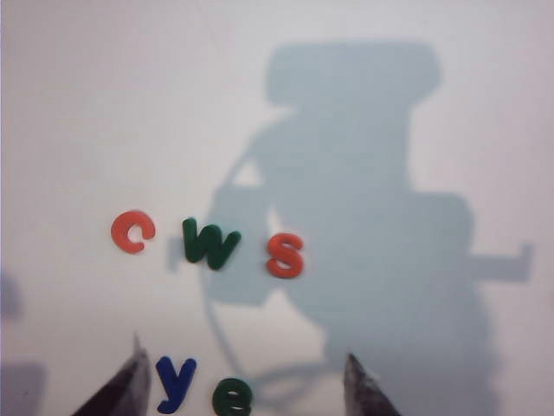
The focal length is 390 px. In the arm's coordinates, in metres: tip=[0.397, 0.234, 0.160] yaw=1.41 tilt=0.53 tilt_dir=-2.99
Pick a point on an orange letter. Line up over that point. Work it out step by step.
Orange letter: at (281, 253)
Going straight down, the gripper lands at: (307, 265)
Error right in the picture ≈ -0.013 m
Error up in the picture ≈ 0.006 m
Picture right, in the arm's axes = (cos(yaw), sin(yaw)) = (cos(1.41), sin(1.41)) = (0.160, 0.987)
Picture up, in the arm's axes = (-sin(yaw), cos(yaw)) = (-0.987, 0.160)
Move = error right · picture right + error up · picture up = -0.013 · (0.160, 0.987) + 0.006 · (-0.987, 0.160) = (-0.008, -0.012) m
New position = tip + move = (0.397, 0.234) + (-0.008, -0.012) = (0.389, 0.222) m
Distance to move = √((-0.008)² + (-0.012)²) = 0.014 m
Lined up before moving (within 0.02 m)? 0.014 < 0.02, so yes
